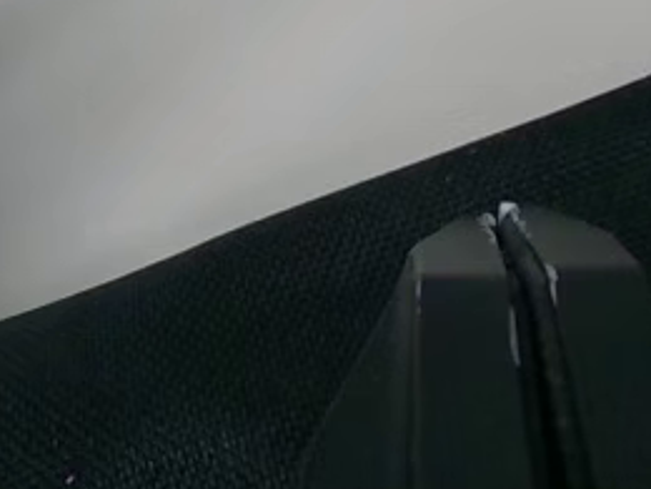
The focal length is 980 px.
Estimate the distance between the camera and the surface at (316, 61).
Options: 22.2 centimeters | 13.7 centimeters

13.7 centimeters

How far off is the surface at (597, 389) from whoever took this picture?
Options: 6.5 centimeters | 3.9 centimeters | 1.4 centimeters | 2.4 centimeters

6.5 centimeters

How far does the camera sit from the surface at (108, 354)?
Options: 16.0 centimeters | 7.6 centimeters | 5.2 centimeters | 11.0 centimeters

11.0 centimeters

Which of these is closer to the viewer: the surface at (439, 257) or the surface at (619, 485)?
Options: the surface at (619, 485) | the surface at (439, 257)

the surface at (619, 485)

